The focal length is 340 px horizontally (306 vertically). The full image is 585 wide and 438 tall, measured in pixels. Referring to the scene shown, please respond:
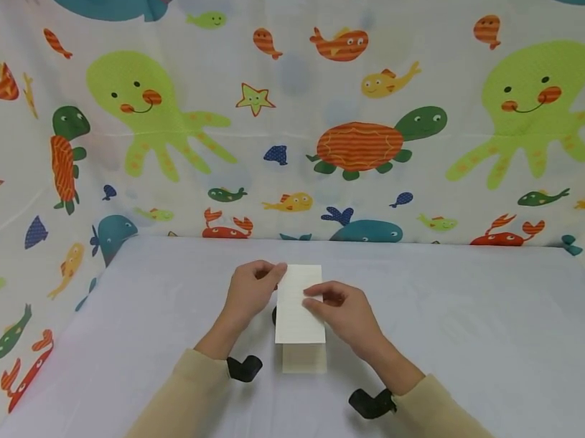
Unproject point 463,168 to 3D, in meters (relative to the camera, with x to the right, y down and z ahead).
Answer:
(0.304, -0.101, 0.606)

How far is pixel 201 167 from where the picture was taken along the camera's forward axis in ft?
2.16

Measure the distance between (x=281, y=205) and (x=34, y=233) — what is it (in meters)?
0.43

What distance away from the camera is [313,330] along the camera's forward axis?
0.49m

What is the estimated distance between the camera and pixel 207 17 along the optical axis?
0.46m

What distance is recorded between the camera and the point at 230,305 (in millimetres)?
474

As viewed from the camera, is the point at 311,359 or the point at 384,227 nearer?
the point at 311,359

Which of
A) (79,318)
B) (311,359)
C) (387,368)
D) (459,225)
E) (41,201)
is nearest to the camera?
(387,368)

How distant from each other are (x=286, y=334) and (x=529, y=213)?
55.6 cm

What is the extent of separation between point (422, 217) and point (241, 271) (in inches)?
16.13

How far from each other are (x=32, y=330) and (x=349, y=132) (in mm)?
630

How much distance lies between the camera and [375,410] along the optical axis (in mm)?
433

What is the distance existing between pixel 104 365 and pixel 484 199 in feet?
2.55

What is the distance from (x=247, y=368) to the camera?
1.546ft

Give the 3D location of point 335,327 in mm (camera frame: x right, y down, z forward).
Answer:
(58, 163, 460)

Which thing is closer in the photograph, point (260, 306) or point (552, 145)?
point (260, 306)

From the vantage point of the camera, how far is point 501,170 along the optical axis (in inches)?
23.82

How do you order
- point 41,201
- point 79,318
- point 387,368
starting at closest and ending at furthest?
point 387,368, point 41,201, point 79,318

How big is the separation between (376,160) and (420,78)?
0.17 metres

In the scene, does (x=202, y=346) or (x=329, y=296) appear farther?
(x=329, y=296)

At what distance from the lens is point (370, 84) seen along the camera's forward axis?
1.678 feet

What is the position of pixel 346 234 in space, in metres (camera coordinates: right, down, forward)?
(0.123, 0.038, 0.769)

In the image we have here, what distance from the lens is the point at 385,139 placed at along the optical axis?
583mm
